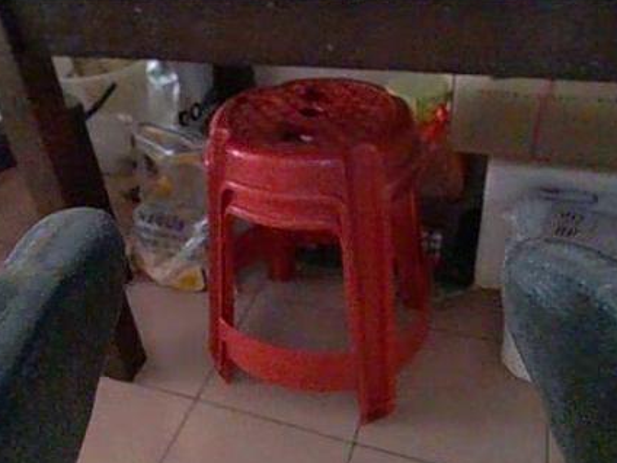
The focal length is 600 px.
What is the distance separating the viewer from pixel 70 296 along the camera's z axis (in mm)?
75

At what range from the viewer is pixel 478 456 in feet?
2.93

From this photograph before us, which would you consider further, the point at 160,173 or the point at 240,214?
the point at 160,173

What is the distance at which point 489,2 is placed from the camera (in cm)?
44.4

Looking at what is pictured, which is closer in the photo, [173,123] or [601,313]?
[601,313]

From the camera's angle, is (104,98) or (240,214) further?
(104,98)

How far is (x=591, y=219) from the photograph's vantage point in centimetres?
89.1

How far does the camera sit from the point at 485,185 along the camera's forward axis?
1046 mm

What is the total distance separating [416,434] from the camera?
925 mm

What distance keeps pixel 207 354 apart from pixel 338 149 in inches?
20.60

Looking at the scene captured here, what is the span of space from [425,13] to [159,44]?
273 millimetres

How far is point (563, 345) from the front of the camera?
0.09 m

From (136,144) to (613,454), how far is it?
1.06m

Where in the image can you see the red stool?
(309, 230)

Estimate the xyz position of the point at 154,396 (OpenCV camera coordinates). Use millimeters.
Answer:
(-265, 283, 1010)

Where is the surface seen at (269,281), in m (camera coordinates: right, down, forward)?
(-0.081, 0.102, 1.220)

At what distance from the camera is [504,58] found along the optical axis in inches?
18.96

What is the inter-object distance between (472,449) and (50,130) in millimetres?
752
